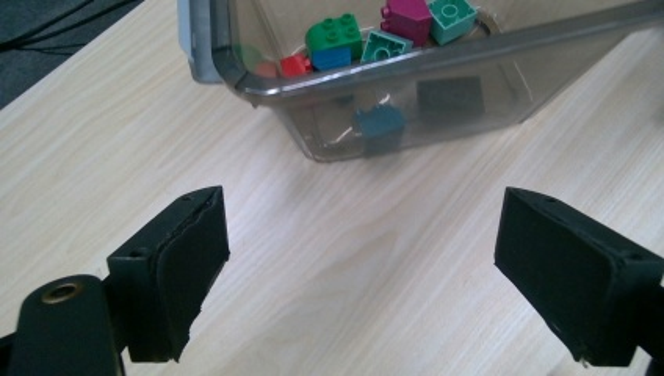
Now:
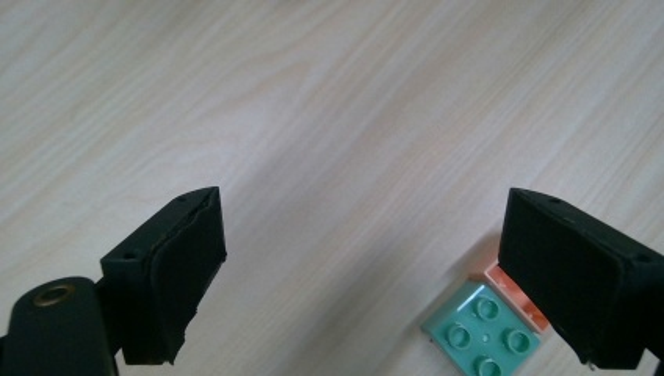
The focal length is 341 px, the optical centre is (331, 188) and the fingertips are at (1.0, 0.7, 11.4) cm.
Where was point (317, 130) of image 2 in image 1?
[405, 290]
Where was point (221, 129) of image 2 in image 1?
[333, 286]
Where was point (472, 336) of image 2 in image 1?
out of view
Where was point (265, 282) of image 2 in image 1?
out of view
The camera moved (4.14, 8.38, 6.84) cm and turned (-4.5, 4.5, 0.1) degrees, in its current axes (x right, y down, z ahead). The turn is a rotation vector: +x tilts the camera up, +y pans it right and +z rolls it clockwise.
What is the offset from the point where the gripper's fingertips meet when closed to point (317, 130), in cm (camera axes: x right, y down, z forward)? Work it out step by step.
In image 1: (405, 290)
Lens distortion: small
Without the rotation = (405, 290) rotated by (4.5, -4.5, -0.1) degrees = (376, 260)
Shift in y = 260 - 130 = 130 px
Pixels from centre = 260 - 188 = 72 px
Depth = (focal length * move down - pixels from centre * move ahead) / shift = (341 * 8.38 - 72 * 6.84) / 130 = (2857.58 - 492.48) / 130 = 2365.1 / 130 = 18.2 cm
Right of the camera = (x - centre x) * depth / focal length = (317 - 331) * 18.2 / 341 = -0.7 cm
Down from the camera = (y - centre y) * depth / focal length = (130 - 188) * 18.2 / 341 = -3.1 cm
Offset = (right, down, depth) - fingertips = (-0.7, -3.1, 18.2) - (1.0, 0.7, 11.4) = (-1.7, -3.8, 6.8) cm
Would the fingertips close on that exact spot? no
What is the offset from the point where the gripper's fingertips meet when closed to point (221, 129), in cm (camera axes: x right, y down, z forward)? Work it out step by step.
In image 1: (333, 286)
Lens distortion: small
Without the rotation = (333, 286) rotated by (4.5, -4.5, -0.1) degrees = (307, 258)
Shift in y = 258 - 129 = 129 px
Pixels from centre = 258 - 188 = 70 px
Depth = (focal length * move down - pixels from centre * move ahead) / shift = (341 * 8.38 - 70 * 6.84) / 129 = (2857.58 - 478.8) / 129 = 2378.78 / 129 = 18.4 cm
Right of the camera = (x - centre x) * depth / focal length = (221 - 331) * 18.4 / 341 = -5.9 cm
Down from the camera = (y - centre y) * depth / focal length = (129 - 188) * 18.4 / 341 = -3.2 cm
Offset = (right, down, depth) - fingertips = (-5.9, -3.2, 18.4) - (1.0, 0.7, 11.4) = (-6.9, -3.9, 7.0) cm
Would the fingertips close on that exact spot? no
